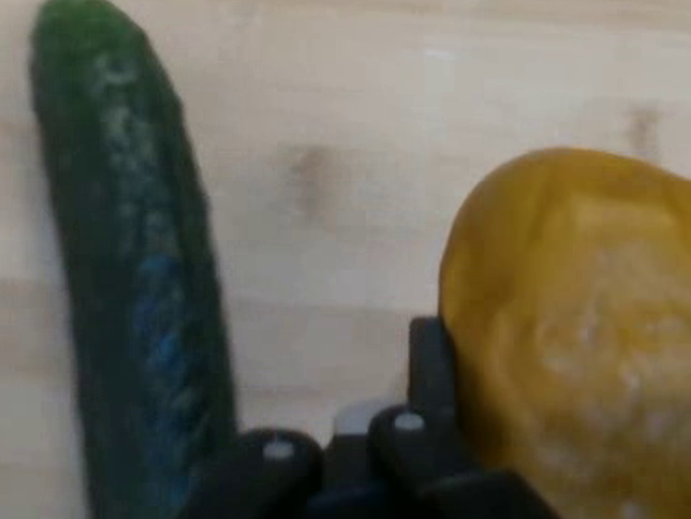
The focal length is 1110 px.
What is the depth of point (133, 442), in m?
0.252
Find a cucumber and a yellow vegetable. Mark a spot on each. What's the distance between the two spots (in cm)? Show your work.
Cucumber: at (156, 392), depth ~ 25.4 cm
Yellow vegetable: at (603, 311), depth ~ 16.1 cm
Difference across the image ~ 8.9 cm
Depth difference = 25.4 - 16.1 = 9.3 cm
Total distance = sqrt(difference across the image**2 + depth difference**2) = sqrt(8.9**2 + 9.3**2) = 12.9 cm
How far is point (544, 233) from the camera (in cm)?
16.8
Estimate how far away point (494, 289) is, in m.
0.169
